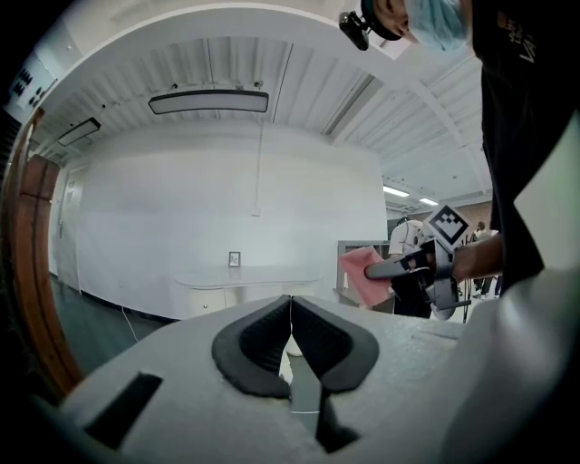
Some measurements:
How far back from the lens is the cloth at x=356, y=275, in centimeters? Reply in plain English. From the lens, the cloth at x=356, y=275 is about 22.3 centimeters away.
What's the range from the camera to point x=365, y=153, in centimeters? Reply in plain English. In camera coordinates, point x=365, y=153 has a depth of 196.6 centimeters.
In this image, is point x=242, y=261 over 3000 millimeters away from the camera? no
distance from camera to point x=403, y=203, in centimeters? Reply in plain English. In this image, the depth of point x=403, y=203 is roughly 434.1 centimeters.
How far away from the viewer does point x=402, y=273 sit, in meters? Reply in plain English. Point x=402, y=273 sits 0.178 meters from the camera.
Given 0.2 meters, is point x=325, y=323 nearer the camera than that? yes
